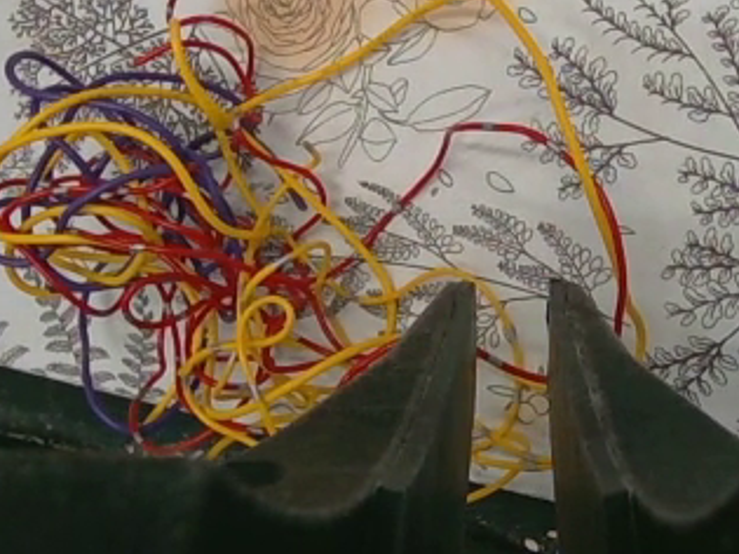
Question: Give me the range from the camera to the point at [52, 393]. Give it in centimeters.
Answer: about 29.1 centimetres

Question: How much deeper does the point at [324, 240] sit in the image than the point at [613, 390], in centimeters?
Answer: about 12.7 centimetres

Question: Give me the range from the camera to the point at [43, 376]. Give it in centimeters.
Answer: about 27.2 centimetres

